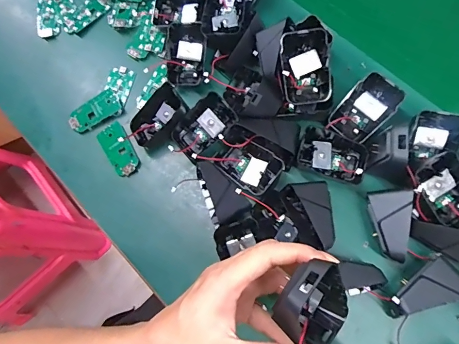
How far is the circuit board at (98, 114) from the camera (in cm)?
43.0
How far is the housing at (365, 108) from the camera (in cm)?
37.6
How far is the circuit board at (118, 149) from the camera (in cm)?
41.3
